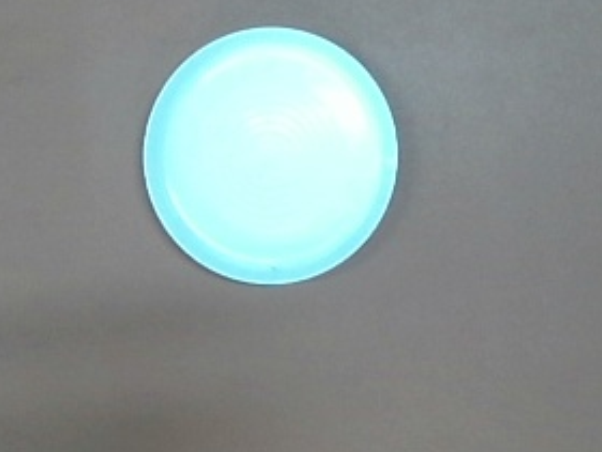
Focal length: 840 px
(1) 100 millimetres of clearance, enough for the glossy pale blue plate?
Solution: No.
(2) What's the range from the camera to the glossy pale blue plate? (Unit: mm) No need to be exact. Just the number.
Solution: 622
